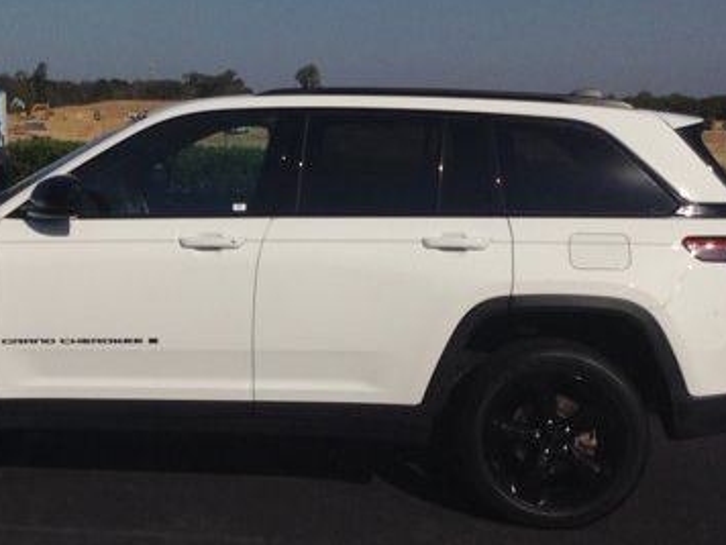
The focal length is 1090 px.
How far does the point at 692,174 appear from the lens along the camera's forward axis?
4.32 meters

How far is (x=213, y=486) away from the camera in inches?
183

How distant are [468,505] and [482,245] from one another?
112 cm

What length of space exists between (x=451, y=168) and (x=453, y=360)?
747mm

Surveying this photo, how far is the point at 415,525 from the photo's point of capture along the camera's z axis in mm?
4314

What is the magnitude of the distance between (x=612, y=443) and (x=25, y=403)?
2287mm

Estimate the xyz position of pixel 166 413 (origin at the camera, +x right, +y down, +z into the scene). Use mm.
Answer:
(-773, 552, 4262)

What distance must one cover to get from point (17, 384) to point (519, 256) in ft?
6.63

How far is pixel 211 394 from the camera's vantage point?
426 centimetres

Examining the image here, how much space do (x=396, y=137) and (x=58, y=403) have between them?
1.71 meters

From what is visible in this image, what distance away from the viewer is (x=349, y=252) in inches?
164

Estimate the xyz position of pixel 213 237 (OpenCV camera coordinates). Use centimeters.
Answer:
(-57, -13, 415)

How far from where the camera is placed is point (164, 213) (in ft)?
14.0

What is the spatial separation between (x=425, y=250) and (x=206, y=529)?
1356mm

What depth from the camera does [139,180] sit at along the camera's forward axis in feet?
14.5

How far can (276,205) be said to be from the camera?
4256 millimetres

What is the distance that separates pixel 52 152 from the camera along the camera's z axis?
49.4ft

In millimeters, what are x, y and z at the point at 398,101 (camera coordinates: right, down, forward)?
(144, -695, 4414)
